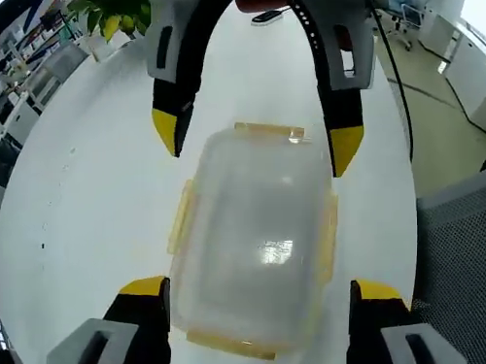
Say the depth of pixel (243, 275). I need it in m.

The camera is 0.193 meters from pixel (243, 275).

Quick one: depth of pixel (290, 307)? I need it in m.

About 0.171 meters from the camera.

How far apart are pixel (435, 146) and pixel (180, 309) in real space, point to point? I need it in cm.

It's about 183.2 centimeters.

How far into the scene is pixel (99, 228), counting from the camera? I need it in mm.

Close to 241 millimeters.

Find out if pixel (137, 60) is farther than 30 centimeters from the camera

Yes.

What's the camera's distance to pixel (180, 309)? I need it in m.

0.185 meters, roughly.

